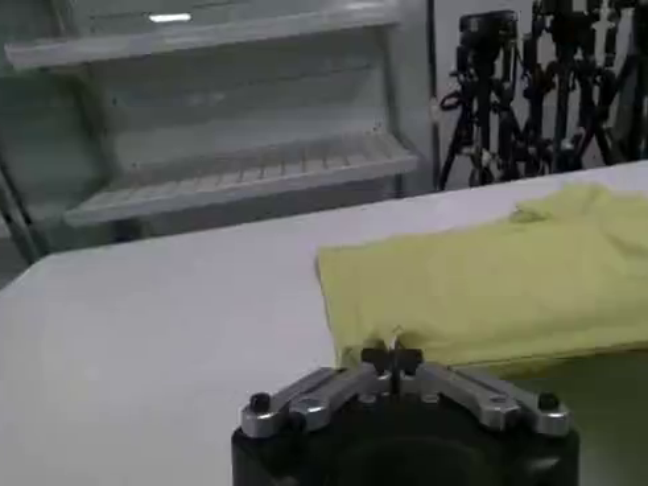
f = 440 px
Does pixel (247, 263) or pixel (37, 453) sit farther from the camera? pixel (247, 263)
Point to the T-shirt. (574, 277)
